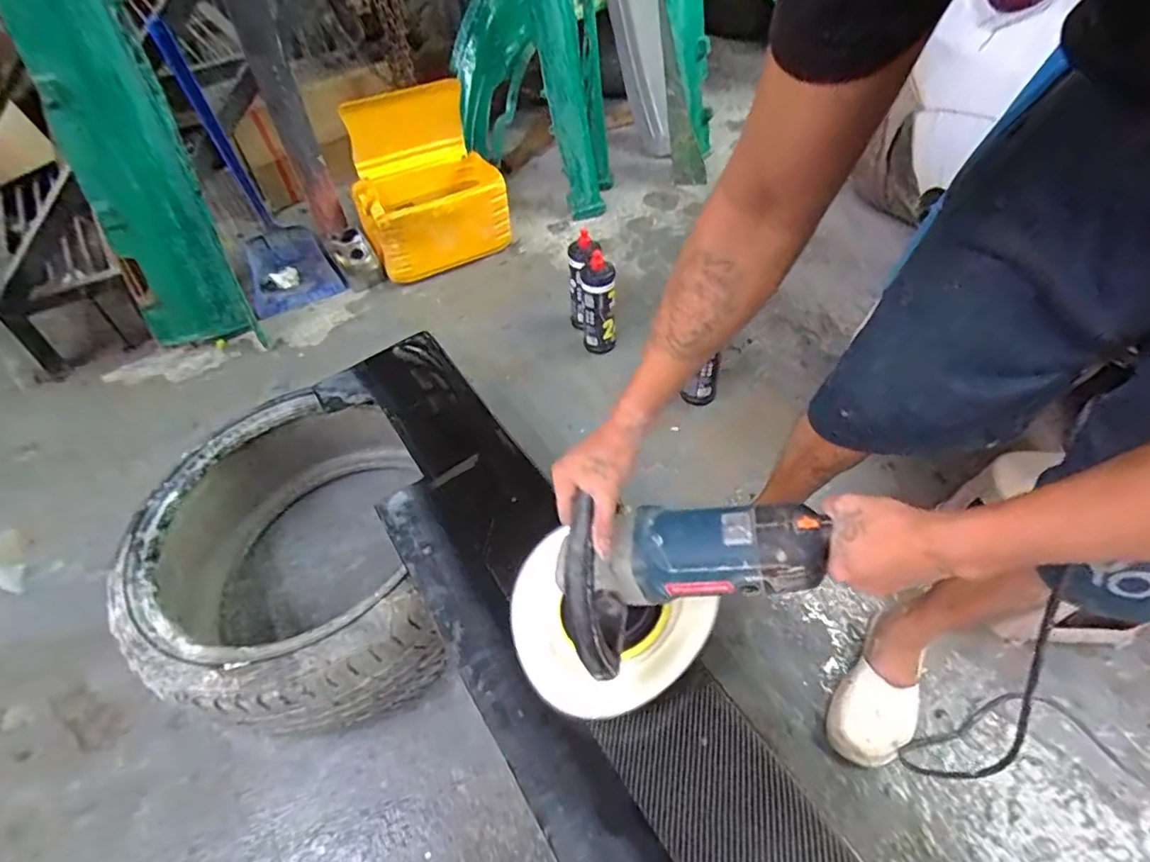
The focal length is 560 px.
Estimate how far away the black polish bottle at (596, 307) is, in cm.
136.5
